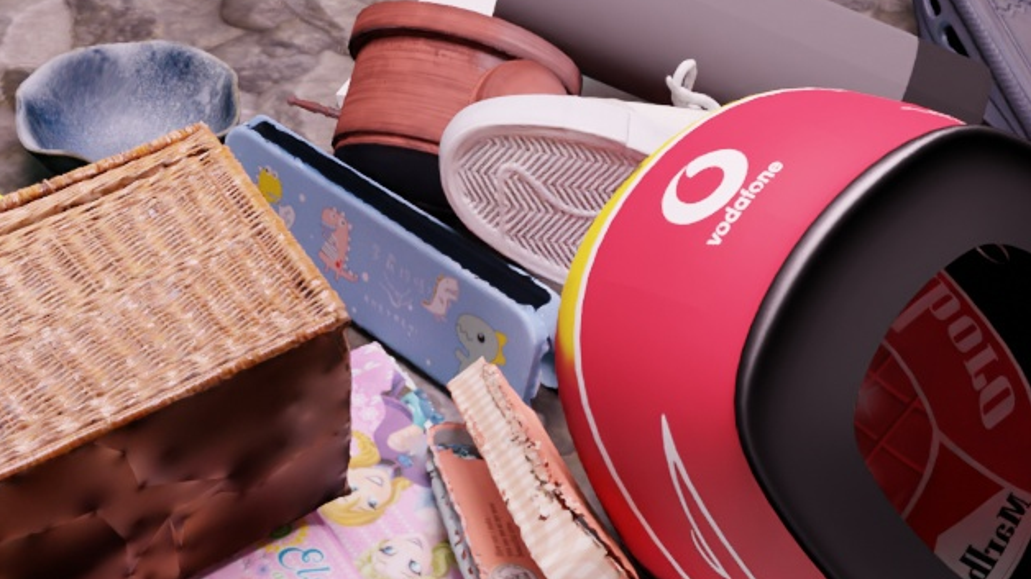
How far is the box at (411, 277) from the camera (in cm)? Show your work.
Opposite edges: (225, 142), (550, 359)
Physical size: about 18.2 cm
Size in the image = sqrt((550 - 225)^2 + (359 - 142)^2) = 391 px
Focal length: about 1510 px
Distance = focal length * physical size / size in the image = 1510 * 18.2 / 391 = 70.3 cm
